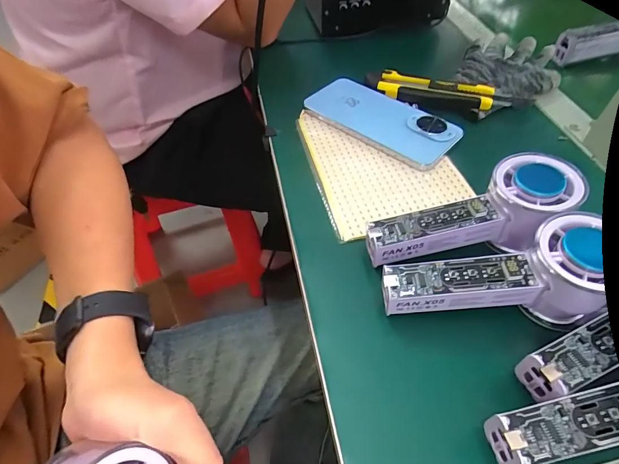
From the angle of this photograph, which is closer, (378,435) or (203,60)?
(378,435)

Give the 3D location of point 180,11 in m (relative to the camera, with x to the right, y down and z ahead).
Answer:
(-0.144, -0.245, 0.417)

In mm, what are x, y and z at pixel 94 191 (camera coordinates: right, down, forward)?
(-165, -31, 288)

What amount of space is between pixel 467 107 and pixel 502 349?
265mm

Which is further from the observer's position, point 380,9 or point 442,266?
point 380,9

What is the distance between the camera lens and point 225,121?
603 millimetres

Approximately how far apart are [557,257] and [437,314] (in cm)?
8.0

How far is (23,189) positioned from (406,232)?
29.0cm

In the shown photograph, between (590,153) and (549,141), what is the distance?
3.7 cm

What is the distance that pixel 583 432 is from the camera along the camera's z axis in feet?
0.606

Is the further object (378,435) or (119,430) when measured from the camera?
(378,435)

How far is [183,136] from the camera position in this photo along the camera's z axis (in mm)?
628

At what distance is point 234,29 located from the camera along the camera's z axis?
19.00 inches

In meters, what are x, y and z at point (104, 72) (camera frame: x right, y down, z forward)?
(-0.286, -0.223, 0.524)

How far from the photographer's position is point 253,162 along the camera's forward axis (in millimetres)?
651

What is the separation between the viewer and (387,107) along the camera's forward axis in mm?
403

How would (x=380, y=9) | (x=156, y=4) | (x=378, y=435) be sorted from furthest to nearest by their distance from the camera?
(x=380, y=9), (x=156, y=4), (x=378, y=435)

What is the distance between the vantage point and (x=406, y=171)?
0.349m

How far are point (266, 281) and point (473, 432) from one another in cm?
81.0

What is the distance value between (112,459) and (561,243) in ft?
0.900

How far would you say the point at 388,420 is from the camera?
22.7cm

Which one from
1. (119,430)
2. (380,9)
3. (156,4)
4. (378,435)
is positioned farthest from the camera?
(380,9)

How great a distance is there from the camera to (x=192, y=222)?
1.342 meters
